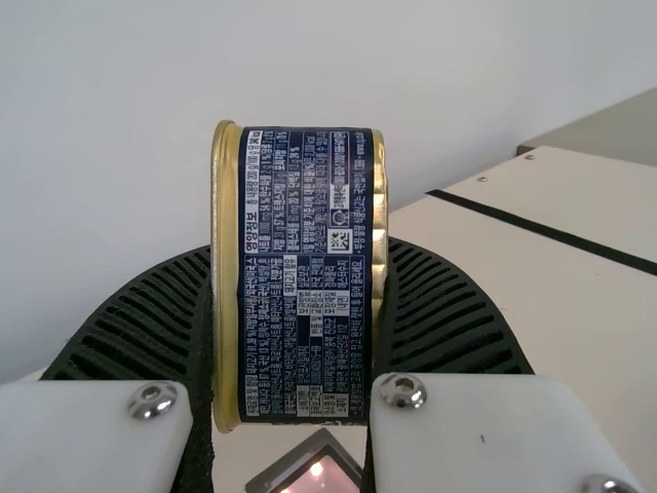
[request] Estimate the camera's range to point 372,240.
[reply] approximately 10.4 centimeters
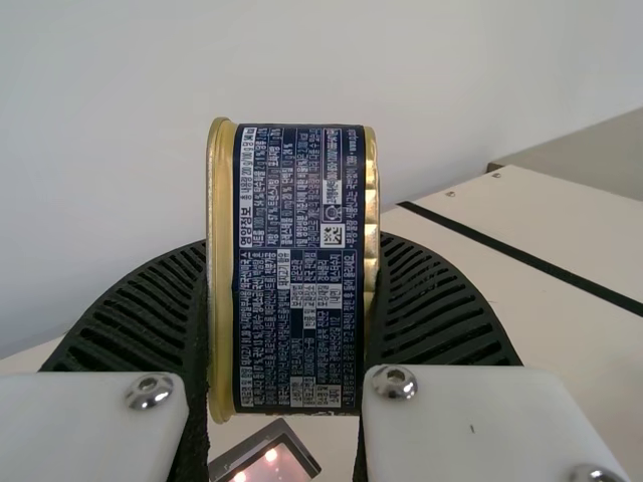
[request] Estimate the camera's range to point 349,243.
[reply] approximately 10.3 centimeters
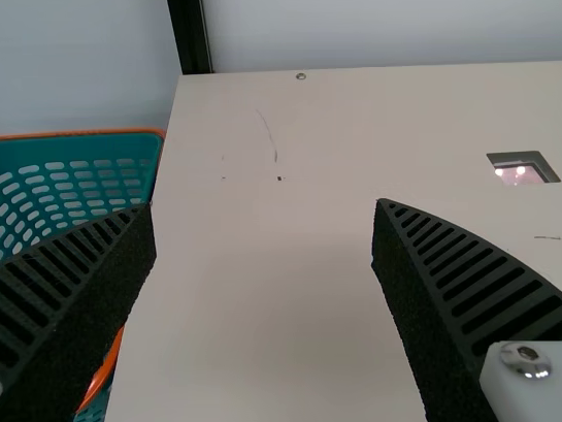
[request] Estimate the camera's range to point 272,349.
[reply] approximately 31.0 centimeters
